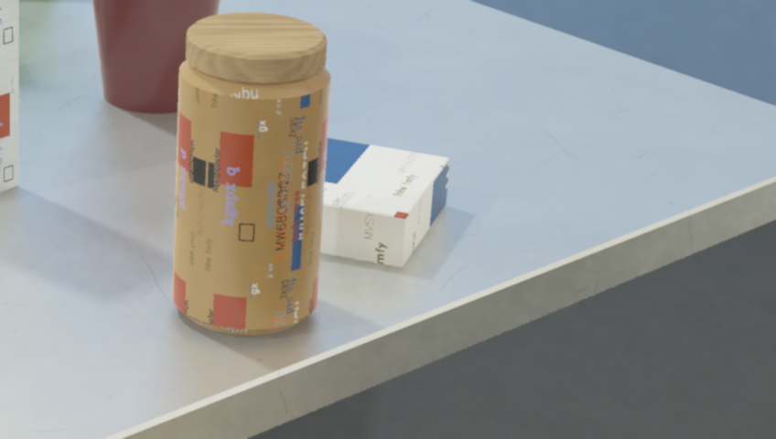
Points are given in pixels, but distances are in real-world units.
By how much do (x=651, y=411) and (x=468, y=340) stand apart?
191.2 cm

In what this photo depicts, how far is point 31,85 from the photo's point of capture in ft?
4.313

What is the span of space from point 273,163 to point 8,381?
0.511 ft

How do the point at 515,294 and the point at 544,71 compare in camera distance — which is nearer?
the point at 515,294

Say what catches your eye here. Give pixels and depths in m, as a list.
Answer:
- jar (250, 172): 0.977 m

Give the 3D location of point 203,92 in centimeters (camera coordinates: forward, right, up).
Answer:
(97.0, -8.4, 5.8)

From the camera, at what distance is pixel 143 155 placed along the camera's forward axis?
1.221 metres

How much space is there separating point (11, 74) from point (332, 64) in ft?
1.000

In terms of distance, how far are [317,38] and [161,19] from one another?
0.288 meters

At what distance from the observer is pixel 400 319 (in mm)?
1044

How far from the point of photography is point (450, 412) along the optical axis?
2.911 metres

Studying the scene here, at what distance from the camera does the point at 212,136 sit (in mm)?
975

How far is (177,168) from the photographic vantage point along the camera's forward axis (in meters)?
1.003

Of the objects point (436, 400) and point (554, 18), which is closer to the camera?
point (436, 400)

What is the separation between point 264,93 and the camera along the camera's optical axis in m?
0.965

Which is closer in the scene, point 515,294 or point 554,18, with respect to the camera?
point 515,294

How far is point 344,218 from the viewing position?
1098mm

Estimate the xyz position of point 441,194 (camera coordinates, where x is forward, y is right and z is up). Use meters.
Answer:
(1.165, 0.029, 0.014)
